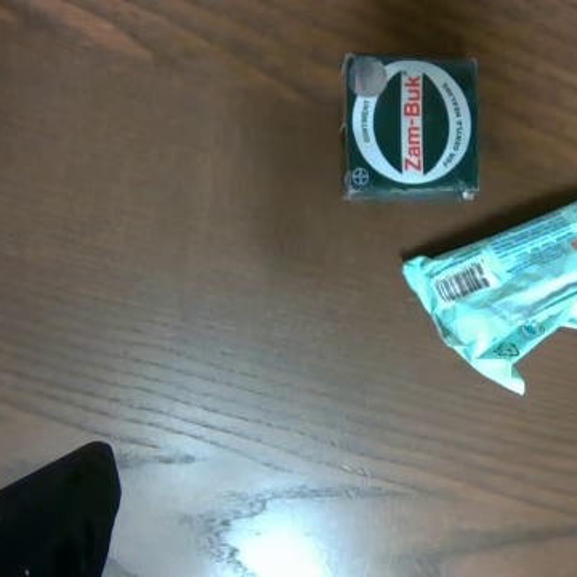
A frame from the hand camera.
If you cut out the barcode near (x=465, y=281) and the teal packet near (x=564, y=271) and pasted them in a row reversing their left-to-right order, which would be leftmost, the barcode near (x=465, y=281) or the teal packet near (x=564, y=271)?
the teal packet
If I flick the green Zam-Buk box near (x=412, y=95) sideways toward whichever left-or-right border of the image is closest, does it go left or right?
right
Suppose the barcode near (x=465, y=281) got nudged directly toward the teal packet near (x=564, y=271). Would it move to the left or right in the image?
right
